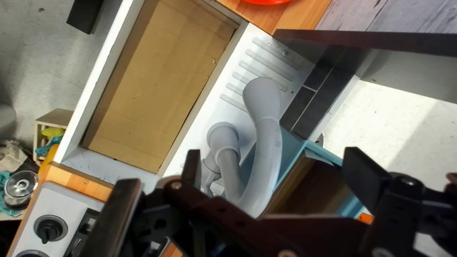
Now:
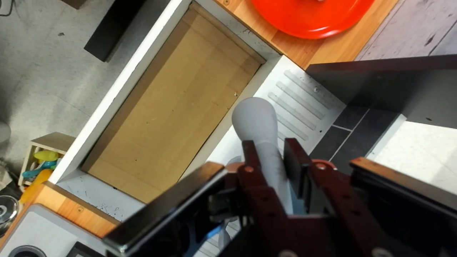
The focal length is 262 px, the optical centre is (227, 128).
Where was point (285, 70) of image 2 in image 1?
[253, 37]
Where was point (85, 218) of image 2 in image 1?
[91, 189]
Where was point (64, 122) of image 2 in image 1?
[63, 98]
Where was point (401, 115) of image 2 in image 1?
[354, 75]
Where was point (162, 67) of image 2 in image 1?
[138, 44]
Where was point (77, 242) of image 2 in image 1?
[88, 209]
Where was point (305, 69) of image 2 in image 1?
[272, 34]
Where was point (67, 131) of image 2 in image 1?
[68, 106]
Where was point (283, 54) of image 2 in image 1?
[249, 22]
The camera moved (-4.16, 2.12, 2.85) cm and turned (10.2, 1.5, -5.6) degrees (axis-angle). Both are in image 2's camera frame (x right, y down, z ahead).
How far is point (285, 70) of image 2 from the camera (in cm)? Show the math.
Match in image 1: (253, 37)
Lens distortion: small
Without the rotation = (253, 37) rotated by (-10.2, -1.5, 5.6) degrees = (251, 89)
Shift in x = 251 - 285 = -34 px
Pixels from centre = 251 - 227 = 24 px
Depth = (focal length * move right - pixels from centre * move ahead) / shift = (262 * (-4.16) - 24 * 2.85) / (-34) = (-1089.92 - 68.4) / (-34) = -1158.32 / (-34) = 34.1 cm
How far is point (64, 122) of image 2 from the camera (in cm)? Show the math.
Match in image 1: (63, 98)
Lens distortion: small
Without the rotation = (63, 98) rotated by (-10.2, -1.5, 5.6) degrees = (56, 128)
Shift in x = 56 - 64 = -8 px, too small to triangulate
Depth by eye ≈ 84.4 cm
